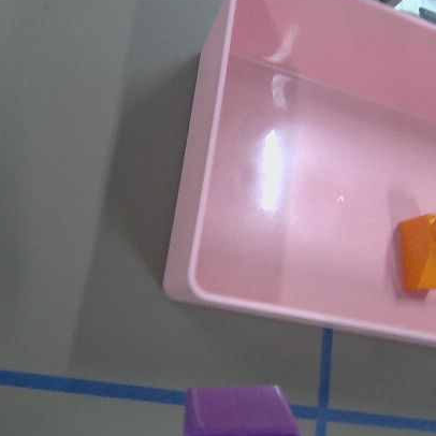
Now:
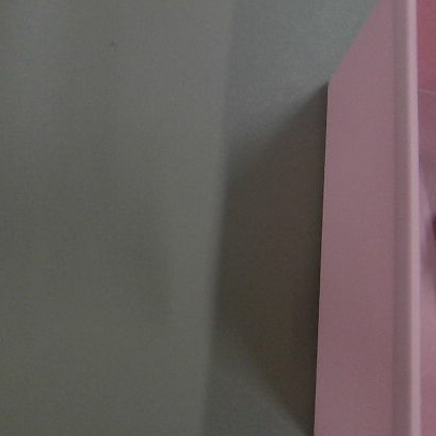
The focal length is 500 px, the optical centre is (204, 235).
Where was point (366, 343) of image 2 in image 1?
[191, 205]
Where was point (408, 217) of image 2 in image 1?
[213, 123]
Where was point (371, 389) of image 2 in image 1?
[189, 230]
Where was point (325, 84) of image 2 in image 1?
[199, 54]
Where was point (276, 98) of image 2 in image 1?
[163, 59]
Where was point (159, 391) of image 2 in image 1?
[61, 245]
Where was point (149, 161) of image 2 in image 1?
[67, 92]
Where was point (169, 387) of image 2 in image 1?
[68, 243]
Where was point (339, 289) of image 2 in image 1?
[187, 184]
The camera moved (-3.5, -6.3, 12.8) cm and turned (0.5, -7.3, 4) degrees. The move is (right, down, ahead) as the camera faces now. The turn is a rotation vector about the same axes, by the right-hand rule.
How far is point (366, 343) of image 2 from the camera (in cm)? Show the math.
In image 1: (191, 205)
Lens distortion: small
With the camera's turn undone = (191, 205) rotated by (-0.5, 7.3, -4) degrees = (253, 208)
Parallax in y = 208 − 343 = -135 px
Pixels from centre = 208 − 235 = -27 px
Depth = (focal length × move down − pixels from centre × move ahead) / parallax = (500 × (-6.3) − (-27) × 12.8) / (-135) = (-3150 − (-345.6)) / (-135) = -2804.4 / (-135) = 20.8 cm
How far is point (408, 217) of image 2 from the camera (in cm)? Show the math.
In image 1: (213, 123)
Lens distortion: small
With the camera's turn undone = (213, 123) rotated by (-0.5, 7.3, -4) degrees = (269, 124)
Parallax in x = 269 − 408 = -139 px
Pixels from centre = 269 − 204 = 65 px
Depth = (focal length × move right − pixels from centre × move ahead) / parallax = (500 × (-3.5) − 65 × 12.8) / (-139) = (-1750 − 832) / (-139) = -2582 / (-139) = 18.6 cm
